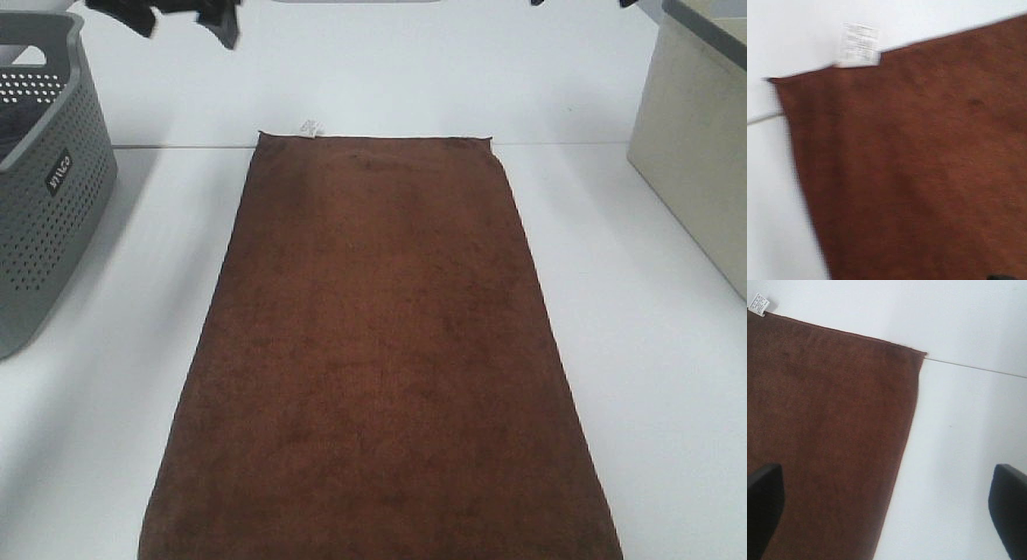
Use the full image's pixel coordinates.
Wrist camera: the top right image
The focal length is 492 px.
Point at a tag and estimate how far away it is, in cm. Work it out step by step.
Pixel: (859, 45)
Edge pixels: (839, 45), (877, 45)
Apparent size = 877 - 839 = 38 px
Real size ~ 2.8 cm
Depth = focal length * real size / apparent size = 492 * 2.8 / 38 = 36.3 cm
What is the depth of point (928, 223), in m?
0.332
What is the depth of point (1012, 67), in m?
0.355
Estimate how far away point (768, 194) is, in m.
0.337
